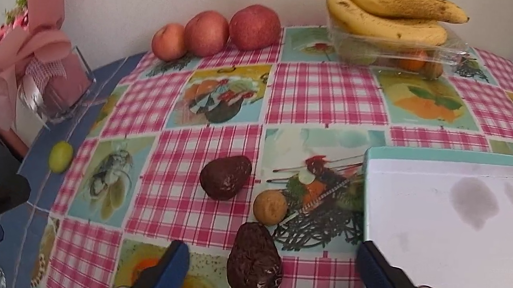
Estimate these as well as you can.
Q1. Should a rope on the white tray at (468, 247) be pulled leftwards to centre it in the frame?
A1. yes

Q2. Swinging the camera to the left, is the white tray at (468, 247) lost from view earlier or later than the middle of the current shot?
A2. earlier

